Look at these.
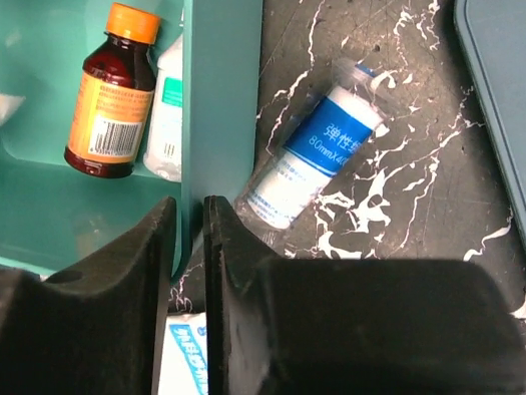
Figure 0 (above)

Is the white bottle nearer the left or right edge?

Left.

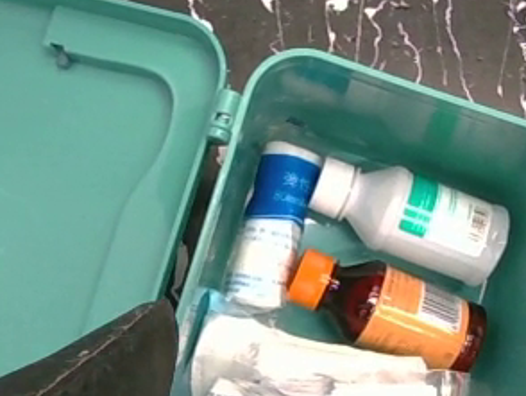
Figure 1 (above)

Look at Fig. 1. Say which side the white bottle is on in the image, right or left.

Right.

